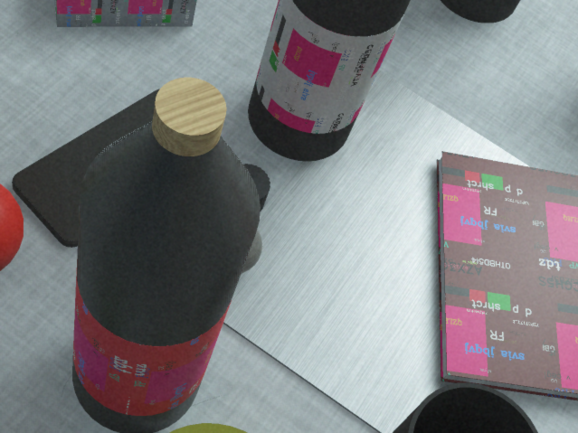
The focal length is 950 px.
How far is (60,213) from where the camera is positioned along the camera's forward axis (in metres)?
0.701

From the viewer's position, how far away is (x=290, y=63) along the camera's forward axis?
2.260ft

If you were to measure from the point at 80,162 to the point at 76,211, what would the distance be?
44 mm

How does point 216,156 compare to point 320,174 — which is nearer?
point 216,156

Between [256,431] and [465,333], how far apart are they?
0.574 ft

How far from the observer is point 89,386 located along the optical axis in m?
0.596

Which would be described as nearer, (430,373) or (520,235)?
(430,373)

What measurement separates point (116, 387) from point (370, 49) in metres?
0.288

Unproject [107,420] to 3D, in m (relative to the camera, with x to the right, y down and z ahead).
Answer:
(-0.119, 0.134, 0.624)

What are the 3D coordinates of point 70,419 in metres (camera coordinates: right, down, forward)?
(-0.146, 0.136, 0.635)

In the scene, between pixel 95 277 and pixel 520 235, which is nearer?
pixel 95 277

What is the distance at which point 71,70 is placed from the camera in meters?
0.778

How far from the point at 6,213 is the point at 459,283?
13.32 inches

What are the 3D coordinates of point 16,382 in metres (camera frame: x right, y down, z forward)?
(-0.183, 0.112, 0.640)

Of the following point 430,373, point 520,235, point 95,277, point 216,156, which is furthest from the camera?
point 520,235

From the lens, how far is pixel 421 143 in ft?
2.666

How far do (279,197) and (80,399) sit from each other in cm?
22.5

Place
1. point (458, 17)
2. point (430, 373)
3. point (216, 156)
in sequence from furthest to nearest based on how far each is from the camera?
point (458, 17) → point (430, 373) → point (216, 156)

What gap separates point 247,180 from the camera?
46.0 centimetres

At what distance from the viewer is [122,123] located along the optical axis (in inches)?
29.63

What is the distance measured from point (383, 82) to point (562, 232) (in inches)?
7.91

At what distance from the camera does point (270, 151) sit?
779 mm

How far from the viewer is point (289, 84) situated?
2.315ft
